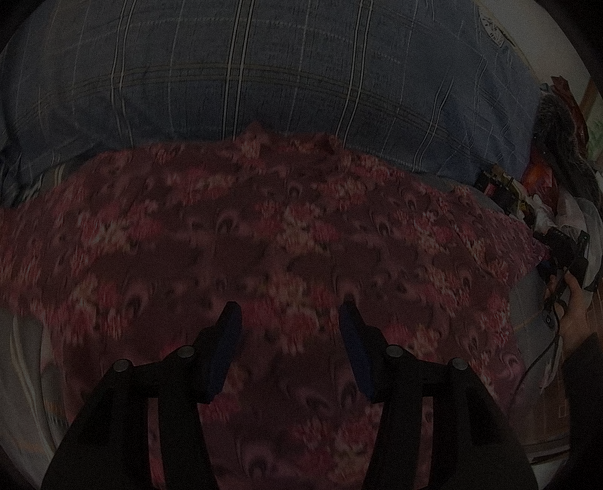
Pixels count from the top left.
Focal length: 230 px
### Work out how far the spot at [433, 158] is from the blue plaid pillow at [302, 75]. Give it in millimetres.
277

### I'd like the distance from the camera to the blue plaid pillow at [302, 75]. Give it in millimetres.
231

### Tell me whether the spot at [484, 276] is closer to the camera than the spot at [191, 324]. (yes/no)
no

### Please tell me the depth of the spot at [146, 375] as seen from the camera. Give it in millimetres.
64

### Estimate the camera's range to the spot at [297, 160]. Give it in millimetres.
236

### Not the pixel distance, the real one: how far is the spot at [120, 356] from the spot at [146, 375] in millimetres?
55

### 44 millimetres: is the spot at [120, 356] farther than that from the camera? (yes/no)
yes

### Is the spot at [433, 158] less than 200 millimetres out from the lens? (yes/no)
no

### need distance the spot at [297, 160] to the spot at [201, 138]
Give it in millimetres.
135

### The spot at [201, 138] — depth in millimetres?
262

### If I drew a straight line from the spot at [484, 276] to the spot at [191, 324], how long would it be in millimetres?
281

